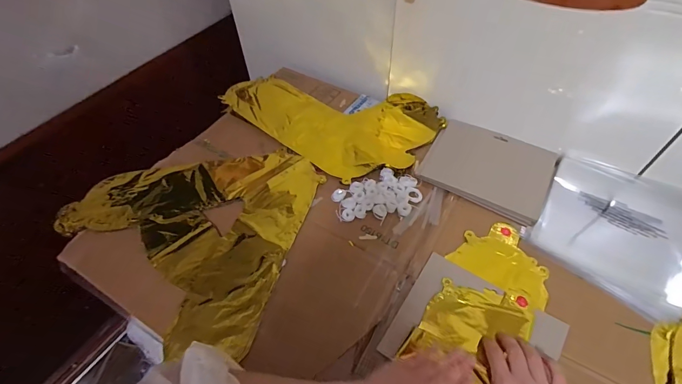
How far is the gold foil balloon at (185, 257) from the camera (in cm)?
57.4
